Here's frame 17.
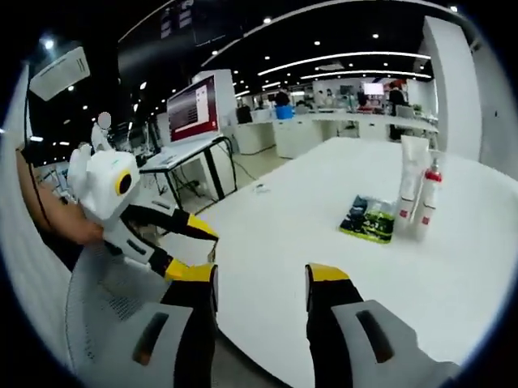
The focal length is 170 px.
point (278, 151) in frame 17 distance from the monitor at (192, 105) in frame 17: 2.73 m.
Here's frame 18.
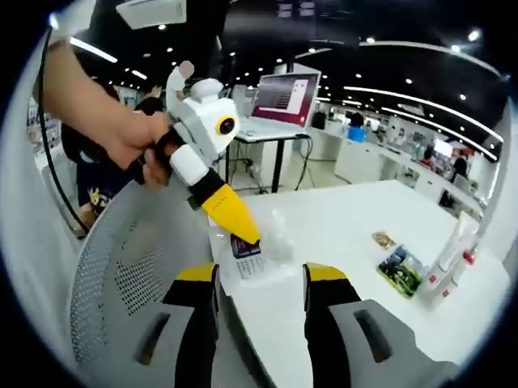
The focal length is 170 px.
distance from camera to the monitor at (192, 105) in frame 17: 0.59 m.
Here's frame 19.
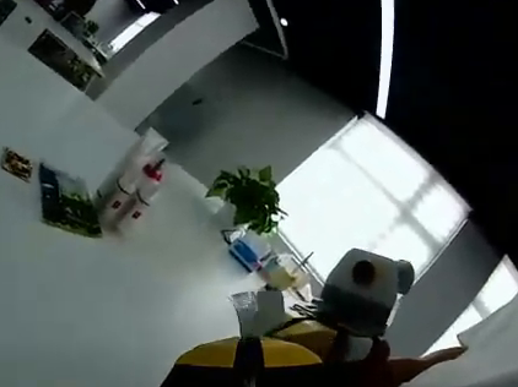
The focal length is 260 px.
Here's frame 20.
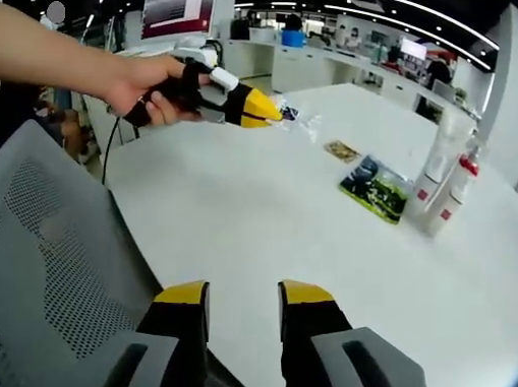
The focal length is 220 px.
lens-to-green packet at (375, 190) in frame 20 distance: 0.33 m.
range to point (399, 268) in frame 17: 0.19 m.
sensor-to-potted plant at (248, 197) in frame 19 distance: 1.23 m.
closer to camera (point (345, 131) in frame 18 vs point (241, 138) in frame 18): Point (241, 138) in frame 18.
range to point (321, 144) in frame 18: 3.52 m.
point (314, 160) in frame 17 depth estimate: 0.71 m.
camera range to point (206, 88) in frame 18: 0.16 m.
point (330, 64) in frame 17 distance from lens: 4.16 m.
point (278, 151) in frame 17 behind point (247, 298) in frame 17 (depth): 2.96 m.
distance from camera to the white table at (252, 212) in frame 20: 0.28 m.
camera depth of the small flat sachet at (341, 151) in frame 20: 0.42 m.
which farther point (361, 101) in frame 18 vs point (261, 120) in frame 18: Point (361, 101) in frame 18.
